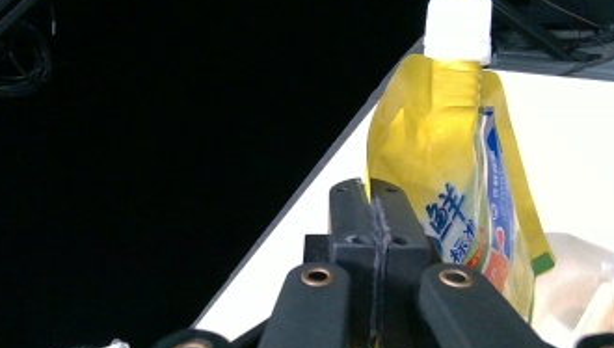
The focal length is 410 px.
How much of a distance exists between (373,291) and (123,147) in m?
0.940

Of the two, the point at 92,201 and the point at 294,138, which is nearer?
the point at 92,201

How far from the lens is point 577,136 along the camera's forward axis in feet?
1.146

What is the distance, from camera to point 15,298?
2.951 feet

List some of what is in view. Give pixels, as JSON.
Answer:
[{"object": "pouch", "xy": [458, 172]}]

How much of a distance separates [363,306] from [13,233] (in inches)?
39.38

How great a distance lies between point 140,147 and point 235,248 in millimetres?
383

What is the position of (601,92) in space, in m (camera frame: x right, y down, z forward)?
(0.271, -0.075, 0.361)

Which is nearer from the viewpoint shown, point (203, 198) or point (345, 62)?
point (203, 198)

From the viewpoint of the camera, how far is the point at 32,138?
82.1 cm

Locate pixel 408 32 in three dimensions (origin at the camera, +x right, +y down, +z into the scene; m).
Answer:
(0.326, -0.455, 1.293)

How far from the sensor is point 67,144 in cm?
85.7

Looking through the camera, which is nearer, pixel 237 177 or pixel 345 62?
pixel 237 177

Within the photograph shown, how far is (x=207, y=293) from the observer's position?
3.720 feet

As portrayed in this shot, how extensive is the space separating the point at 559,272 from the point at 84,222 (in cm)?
94.4

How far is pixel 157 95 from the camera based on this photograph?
36.19 inches

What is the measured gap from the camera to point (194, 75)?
0.948 m

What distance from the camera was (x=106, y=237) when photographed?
957 millimetres
